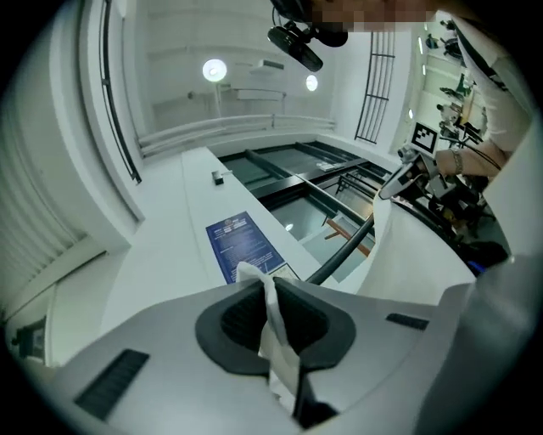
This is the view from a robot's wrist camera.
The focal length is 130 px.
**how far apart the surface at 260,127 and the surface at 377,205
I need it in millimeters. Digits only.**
3699

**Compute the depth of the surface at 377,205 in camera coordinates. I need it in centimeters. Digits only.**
24.8

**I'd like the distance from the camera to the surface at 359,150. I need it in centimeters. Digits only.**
294.8

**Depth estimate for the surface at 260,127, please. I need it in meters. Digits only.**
3.055

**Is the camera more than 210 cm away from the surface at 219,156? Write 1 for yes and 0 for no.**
1

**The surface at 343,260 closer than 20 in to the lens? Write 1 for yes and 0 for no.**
1

